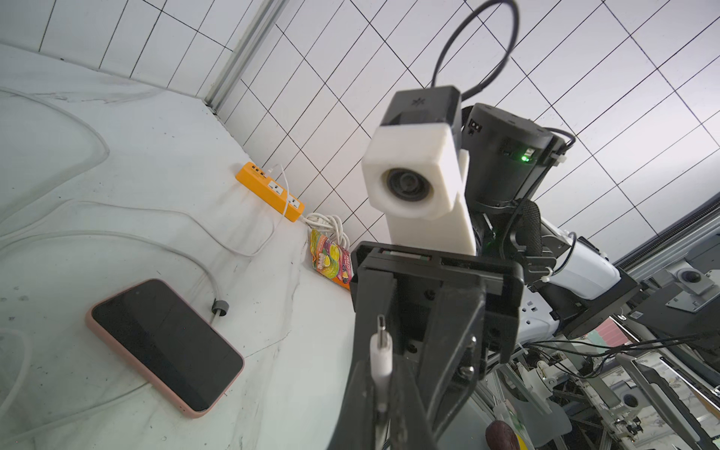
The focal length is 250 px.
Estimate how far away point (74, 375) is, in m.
0.215
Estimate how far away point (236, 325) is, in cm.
35.0
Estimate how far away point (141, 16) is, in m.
0.470
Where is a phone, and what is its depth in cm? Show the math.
Pixel: (146, 322)
Edge pixels: (115, 295), (223, 393)
Apparent size = √((223 - 115)² + (393 - 295)²) = 146 px
Physical size ≈ 15.0 cm
Depth = focal length × physical size / apparent size = 250 × 15.0 / 146 = 25.7 cm
